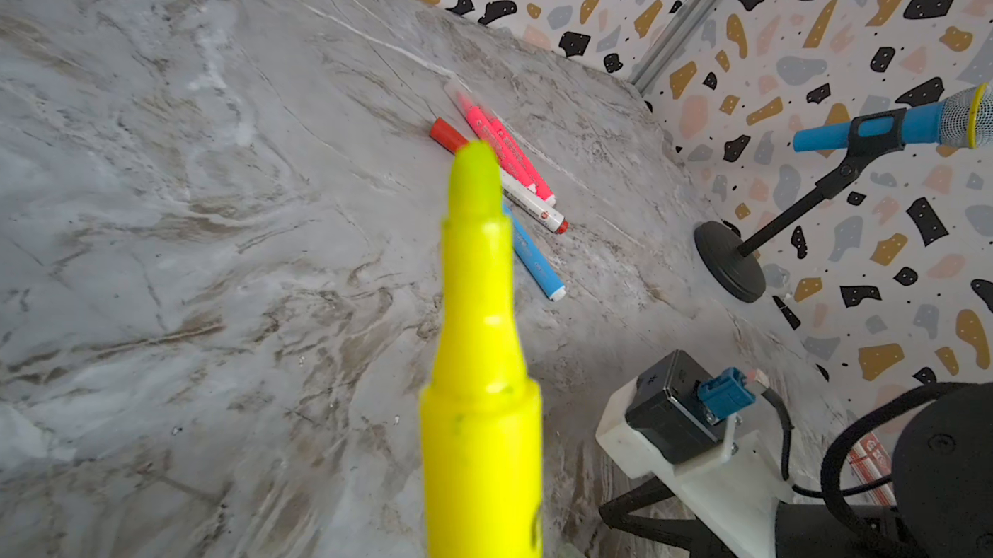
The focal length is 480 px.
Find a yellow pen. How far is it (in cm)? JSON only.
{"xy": [480, 399], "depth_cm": 5.2}
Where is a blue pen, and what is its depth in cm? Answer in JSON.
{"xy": [527, 249], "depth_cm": 39.1}
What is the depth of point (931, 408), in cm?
14.7
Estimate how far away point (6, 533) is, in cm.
16.6
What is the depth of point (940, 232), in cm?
57.9
